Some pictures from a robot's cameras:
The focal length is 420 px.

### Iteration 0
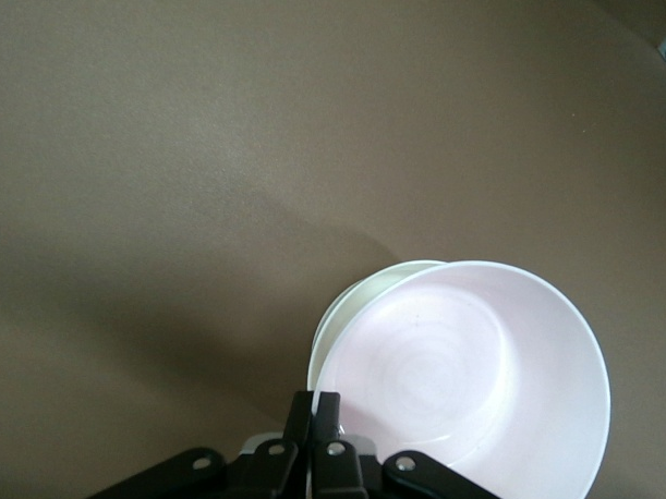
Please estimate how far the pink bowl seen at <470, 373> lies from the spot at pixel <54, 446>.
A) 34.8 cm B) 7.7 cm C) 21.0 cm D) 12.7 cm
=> C)

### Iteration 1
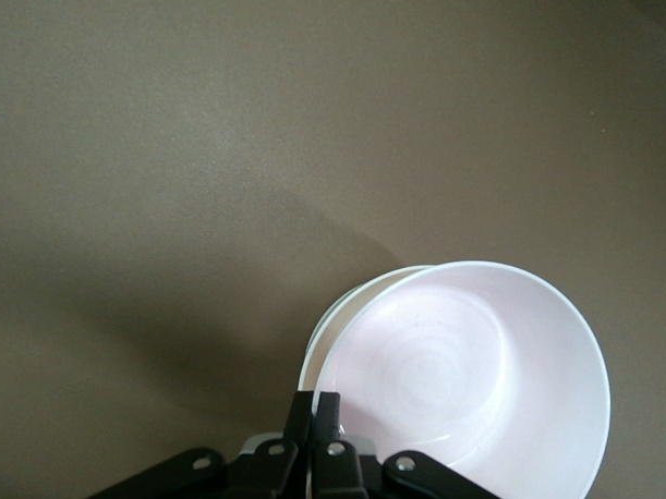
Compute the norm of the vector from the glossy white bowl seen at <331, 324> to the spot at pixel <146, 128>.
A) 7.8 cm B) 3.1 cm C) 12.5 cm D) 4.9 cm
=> C)
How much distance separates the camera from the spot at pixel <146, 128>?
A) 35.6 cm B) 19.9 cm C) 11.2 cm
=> B)
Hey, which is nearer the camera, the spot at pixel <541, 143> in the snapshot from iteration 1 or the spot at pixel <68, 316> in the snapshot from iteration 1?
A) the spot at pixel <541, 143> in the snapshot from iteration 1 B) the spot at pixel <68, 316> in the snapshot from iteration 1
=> B)
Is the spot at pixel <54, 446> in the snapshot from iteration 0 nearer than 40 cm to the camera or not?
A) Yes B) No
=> A)
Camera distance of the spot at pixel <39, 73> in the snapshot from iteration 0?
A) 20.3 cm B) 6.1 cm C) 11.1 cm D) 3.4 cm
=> A)
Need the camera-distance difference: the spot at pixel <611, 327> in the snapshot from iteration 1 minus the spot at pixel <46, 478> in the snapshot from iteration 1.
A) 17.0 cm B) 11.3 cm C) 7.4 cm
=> C)
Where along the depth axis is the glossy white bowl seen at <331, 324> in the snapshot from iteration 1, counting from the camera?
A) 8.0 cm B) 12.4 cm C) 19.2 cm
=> C)
